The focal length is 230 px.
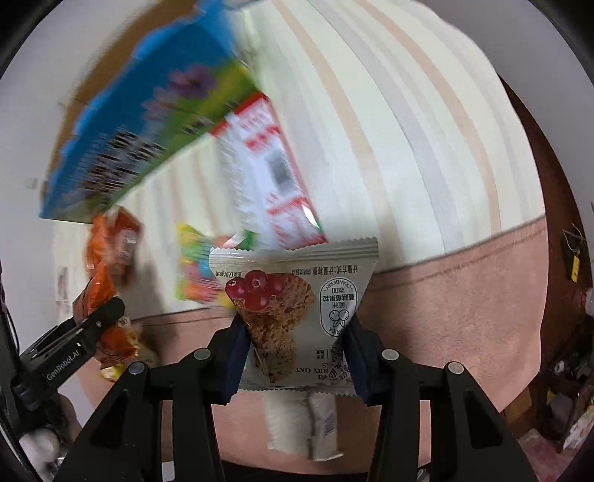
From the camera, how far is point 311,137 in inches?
6.55

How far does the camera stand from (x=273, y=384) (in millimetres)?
99

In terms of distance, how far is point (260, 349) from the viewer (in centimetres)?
9.8

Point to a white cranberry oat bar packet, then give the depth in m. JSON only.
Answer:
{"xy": [297, 307], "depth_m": 0.094}

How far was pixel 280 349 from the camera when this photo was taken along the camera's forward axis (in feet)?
0.32

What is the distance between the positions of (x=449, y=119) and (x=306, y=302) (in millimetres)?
188

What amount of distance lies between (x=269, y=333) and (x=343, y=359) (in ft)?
0.12

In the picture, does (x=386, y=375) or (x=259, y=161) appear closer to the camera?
(x=386, y=375)

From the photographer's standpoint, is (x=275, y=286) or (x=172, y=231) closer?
(x=275, y=286)

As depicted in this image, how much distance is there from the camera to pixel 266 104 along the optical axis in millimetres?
168

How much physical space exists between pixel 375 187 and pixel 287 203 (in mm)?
67

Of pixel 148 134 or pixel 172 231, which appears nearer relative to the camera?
pixel 148 134

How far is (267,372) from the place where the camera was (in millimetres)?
99

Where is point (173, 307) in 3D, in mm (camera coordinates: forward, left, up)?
(214, 133, -60)

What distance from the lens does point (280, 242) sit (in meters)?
0.17

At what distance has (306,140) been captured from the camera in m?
0.17

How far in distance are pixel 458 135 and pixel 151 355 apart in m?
0.40

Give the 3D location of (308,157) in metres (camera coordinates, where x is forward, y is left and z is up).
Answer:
(0.167, -0.008, 0.073)
